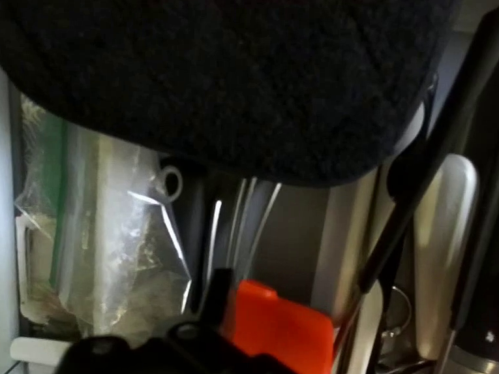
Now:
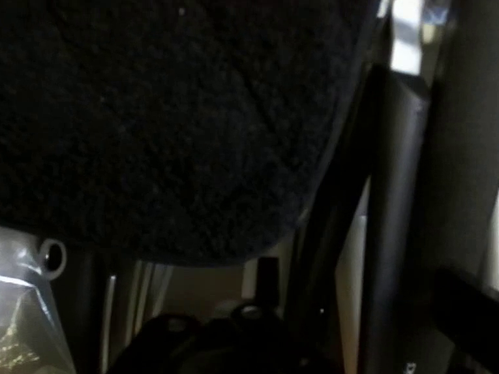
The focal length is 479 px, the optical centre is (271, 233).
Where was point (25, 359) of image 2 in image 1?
[151, 264]
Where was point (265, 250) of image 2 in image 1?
[364, 174]
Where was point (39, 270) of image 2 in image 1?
[163, 192]
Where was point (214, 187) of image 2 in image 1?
[326, 117]
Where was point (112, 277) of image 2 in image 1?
[218, 202]
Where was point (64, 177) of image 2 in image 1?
[206, 107]
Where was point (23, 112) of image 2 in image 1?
[178, 53]
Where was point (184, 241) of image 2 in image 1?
[298, 162]
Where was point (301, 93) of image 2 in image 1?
[405, 38]
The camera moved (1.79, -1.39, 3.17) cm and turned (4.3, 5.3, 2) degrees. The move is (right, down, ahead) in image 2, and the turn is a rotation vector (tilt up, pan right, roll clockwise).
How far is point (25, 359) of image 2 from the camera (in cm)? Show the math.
Same point in image 1: (151, 264)
Lens distortion: small
Corrected for the turn = (151, 264) rotated by (-4.3, -5.3, -2) degrees = (103, 307)
Shift in x = 103 - 25 = 78 px
Pixels from centre = 103 - 271 = -168 px
Depth = (focal length · move right - pixels from centre · move ahead) / shift = (479 · 1.79 - (-168) · 3.17) / 78 = (857.41 - (-532.56)) / 78 = 1389.97 / 78 = 17.8 cm
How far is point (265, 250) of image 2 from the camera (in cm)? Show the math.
Same point in image 1: (364, 174)
Lens distortion: small
Corrected for the turn = (364, 174) rotated by (-4.3, -5.3, -2) degrees = (317, 208)
Shift in x = 317 - 265 = 52 px
Pixels from centre = 317 - 271 = 46 px
Depth = (focal length · move right - pixels from centre · move ahead) / shift = (479 · 1.79 - 46 · 3.17) / 52 = (857.41 - 145.82) / 52 = 711.59 / 52 = 13.7 cm
